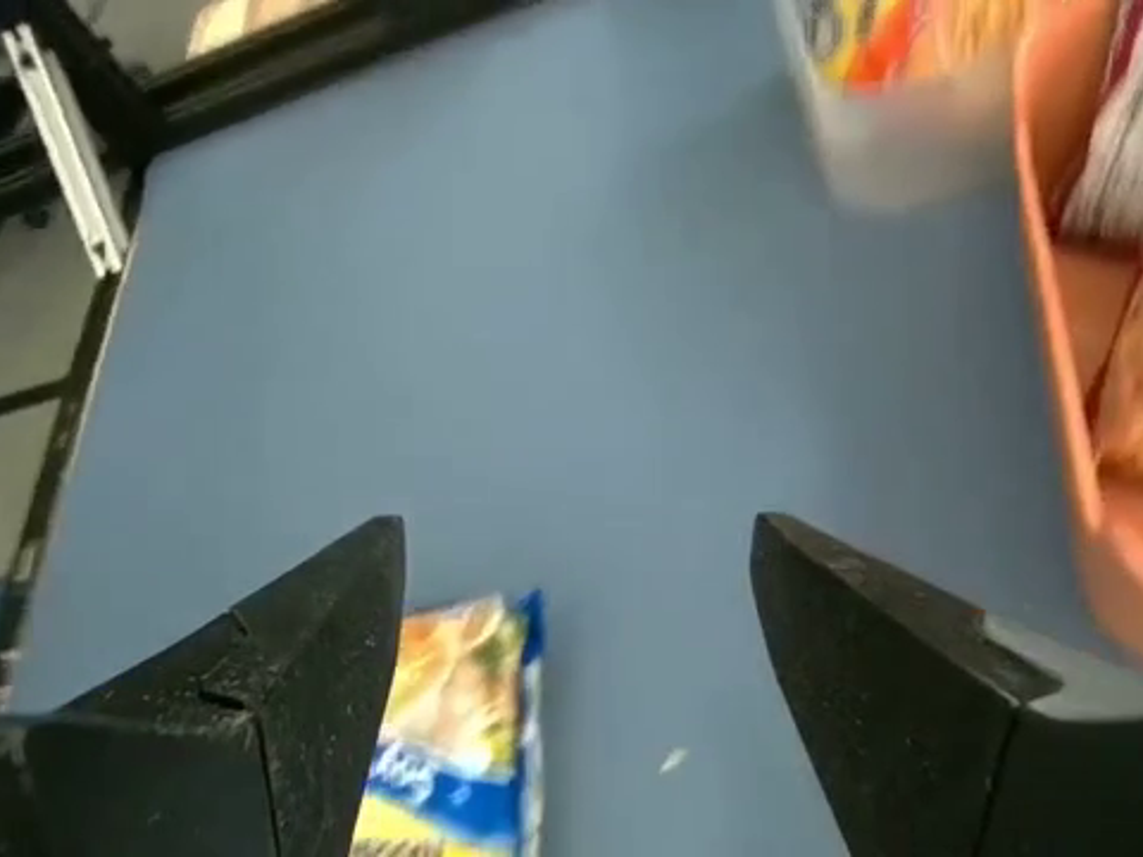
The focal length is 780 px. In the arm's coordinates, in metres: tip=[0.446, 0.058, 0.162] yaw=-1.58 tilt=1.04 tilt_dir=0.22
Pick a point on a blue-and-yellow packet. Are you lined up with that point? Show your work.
Blue-and-yellow packet: pixel (436, 717)
Going straight down, the gripper lands at: (755, 784)
Offset right in the picture ≈ -0.087 m
Offset up in the picture ≈ 0.018 m
Picture right, in the arm's axes = (cos(yaw), sin(yaw)) = (cos(-1.58), sin(-1.58)) = (-0.009, -1.000)
Picture up, in the arm's axes = (-sin(yaw), cos(yaw)) = (1.000, -0.009)
Move = offset right × picture right + offset up × picture up = -0.087 × (-0.009, -1.000) + 0.018 × (1.000, -0.009) = (0.019, 0.087) m
New position = tip + move = (0.446, 0.058) + (0.019, 0.087) = (0.465, 0.145) m
Distance to move = √(0.019² + 0.087²) = 0.089 m
Lined up (within 0.02 m)? 0.089 ≥ 0.02, so no
